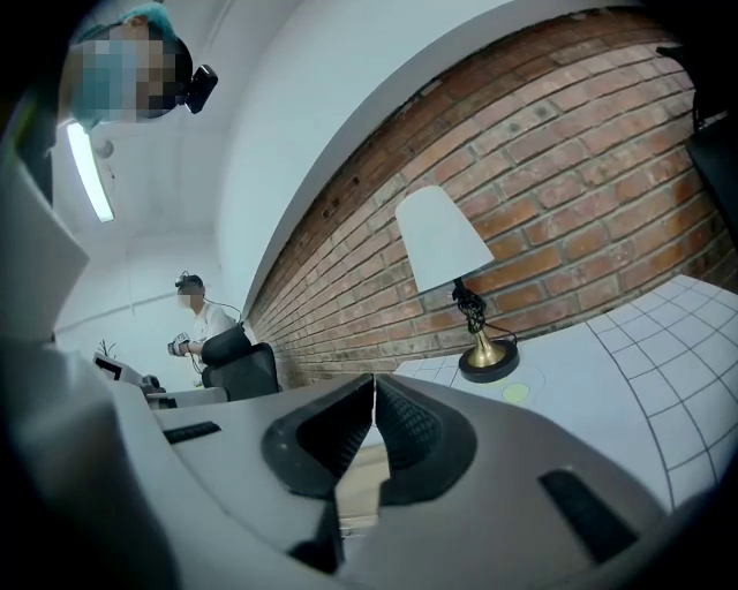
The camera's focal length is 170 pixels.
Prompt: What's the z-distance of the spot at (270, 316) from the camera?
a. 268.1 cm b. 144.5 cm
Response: b

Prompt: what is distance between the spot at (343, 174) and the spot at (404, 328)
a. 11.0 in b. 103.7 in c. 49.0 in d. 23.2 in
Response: d

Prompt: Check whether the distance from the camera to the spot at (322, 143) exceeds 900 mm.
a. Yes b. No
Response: b

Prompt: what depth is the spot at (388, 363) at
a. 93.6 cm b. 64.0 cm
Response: b

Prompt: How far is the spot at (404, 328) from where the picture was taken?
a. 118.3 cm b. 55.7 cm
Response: b

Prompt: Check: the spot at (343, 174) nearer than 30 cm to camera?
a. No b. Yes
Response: a

